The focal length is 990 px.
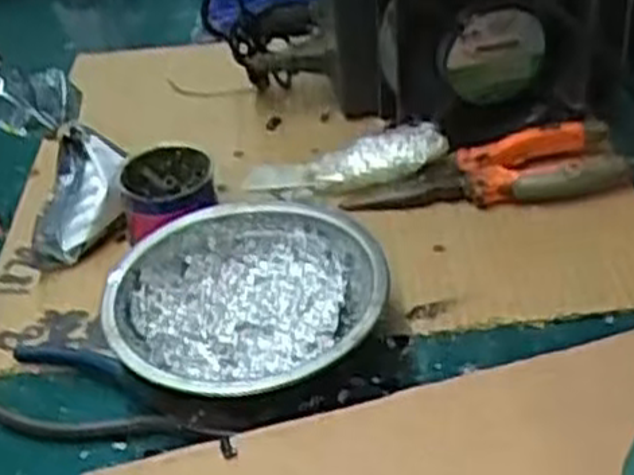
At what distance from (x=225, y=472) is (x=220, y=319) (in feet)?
0.390

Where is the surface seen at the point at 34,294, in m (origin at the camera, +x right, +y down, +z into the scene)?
(-0.147, 0.029, 0.515)

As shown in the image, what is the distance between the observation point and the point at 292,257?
48.9cm

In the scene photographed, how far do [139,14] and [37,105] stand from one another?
1.118 ft

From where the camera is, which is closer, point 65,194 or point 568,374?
point 568,374

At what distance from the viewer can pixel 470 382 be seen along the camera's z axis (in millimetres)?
392

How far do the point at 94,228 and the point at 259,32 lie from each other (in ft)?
0.646

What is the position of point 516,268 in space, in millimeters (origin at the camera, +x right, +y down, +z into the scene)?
(100, 16, 498)

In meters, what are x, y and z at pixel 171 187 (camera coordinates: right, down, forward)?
(-0.075, -0.026, 0.511)

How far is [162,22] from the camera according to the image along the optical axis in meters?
0.832

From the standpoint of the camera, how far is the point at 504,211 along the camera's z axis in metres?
0.541

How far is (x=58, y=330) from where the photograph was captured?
494 mm

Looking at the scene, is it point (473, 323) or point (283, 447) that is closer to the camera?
point (283, 447)

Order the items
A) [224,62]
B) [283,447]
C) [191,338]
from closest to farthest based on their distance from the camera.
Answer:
1. [283,447]
2. [191,338]
3. [224,62]

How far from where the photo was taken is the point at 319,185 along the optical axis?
55.9 centimetres

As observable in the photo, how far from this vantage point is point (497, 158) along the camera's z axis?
55.8cm

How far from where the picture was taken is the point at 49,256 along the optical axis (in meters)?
0.533

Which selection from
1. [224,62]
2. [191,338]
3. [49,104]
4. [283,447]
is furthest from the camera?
[224,62]

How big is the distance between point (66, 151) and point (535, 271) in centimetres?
25.8

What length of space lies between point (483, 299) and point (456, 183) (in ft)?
0.324

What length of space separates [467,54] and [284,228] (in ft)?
0.477

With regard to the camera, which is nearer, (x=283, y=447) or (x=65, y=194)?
(x=283, y=447)

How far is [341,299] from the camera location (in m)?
0.472
